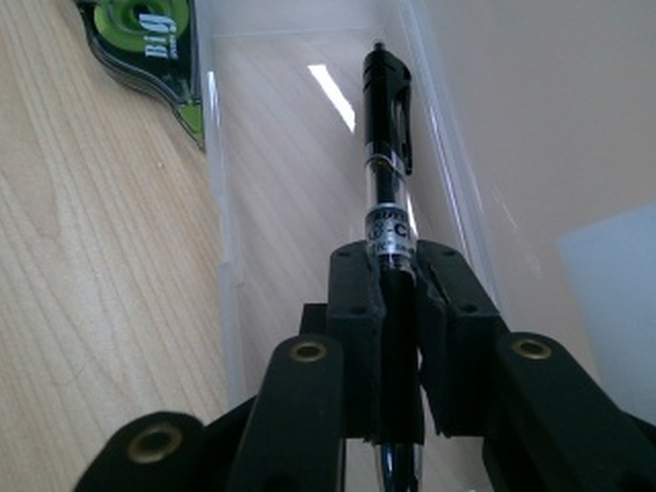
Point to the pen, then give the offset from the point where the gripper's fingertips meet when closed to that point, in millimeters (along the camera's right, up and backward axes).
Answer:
(388, 154), offset (0, 29, 1)

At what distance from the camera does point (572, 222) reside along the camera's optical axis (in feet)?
0.51

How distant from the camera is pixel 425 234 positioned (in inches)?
5.93

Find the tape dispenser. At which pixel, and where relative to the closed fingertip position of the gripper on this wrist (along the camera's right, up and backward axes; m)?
(146, 39), offset (-0.076, 0.075, -0.040)

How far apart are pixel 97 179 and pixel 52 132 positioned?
2.4 centimetres

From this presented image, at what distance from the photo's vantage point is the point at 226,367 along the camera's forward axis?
13.5 cm

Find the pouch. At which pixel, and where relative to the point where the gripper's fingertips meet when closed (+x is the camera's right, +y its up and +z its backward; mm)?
[585, 185], offset (80, 29, -48)

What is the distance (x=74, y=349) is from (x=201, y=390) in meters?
0.04

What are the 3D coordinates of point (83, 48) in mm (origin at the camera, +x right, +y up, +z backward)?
(-88, 72, -166)

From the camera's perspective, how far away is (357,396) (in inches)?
2.92

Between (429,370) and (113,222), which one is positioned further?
(113,222)

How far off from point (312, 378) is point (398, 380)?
0.03 metres

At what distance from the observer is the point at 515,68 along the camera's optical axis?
174mm

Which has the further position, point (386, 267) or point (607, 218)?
point (607, 218)

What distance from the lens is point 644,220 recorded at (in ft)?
0.52

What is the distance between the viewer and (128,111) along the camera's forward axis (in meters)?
0.16

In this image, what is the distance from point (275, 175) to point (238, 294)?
4.3 cm

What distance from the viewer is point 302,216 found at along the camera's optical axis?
0.15m

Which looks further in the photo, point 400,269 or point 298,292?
point 298,292

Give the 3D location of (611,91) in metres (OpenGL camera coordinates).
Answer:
(0.116, 0.063, -0.174)
